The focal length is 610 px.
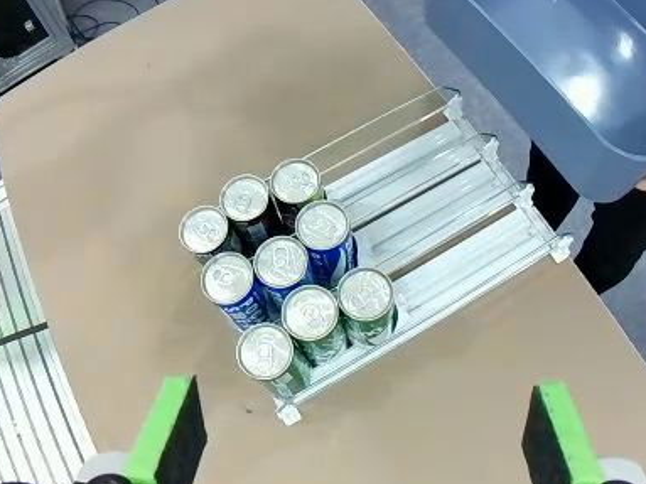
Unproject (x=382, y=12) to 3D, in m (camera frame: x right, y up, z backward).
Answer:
(0.196, 0.778, -1.954)

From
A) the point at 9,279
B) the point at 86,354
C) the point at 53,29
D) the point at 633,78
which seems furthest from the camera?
the point at 53,29

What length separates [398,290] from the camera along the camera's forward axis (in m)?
0.68

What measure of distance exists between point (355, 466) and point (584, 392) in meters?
0.27

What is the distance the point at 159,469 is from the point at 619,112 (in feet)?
1.71

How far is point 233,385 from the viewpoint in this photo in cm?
67.0

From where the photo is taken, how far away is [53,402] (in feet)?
2.68

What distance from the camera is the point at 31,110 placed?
858 millimetres

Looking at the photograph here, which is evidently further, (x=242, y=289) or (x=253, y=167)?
(x=253, y=167)

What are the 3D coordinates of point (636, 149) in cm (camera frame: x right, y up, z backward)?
(27.6, 8.1, -48.1)

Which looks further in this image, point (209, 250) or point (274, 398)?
point (274, 398)

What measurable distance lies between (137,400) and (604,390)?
536 mm

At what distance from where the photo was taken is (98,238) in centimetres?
76.0

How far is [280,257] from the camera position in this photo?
566 millimetres

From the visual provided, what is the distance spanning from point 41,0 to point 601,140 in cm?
184.3

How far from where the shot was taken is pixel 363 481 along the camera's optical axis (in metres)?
0.61

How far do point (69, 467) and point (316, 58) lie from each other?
0.68 meters

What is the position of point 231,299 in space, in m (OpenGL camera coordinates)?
(-0.084, -0.053, -0.556)

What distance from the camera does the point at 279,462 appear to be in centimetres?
63.3

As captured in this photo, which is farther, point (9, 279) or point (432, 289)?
point (9, 279)

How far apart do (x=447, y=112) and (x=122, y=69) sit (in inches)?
19.18

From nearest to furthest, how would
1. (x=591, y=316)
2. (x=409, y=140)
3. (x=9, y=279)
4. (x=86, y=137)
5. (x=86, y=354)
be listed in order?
(x=591, y=316) → (x=86, y=354) → (x=409, y=140) → (x=86, y=137) → (x=9, y=279)

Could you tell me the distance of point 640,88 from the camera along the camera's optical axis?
0.50 meters
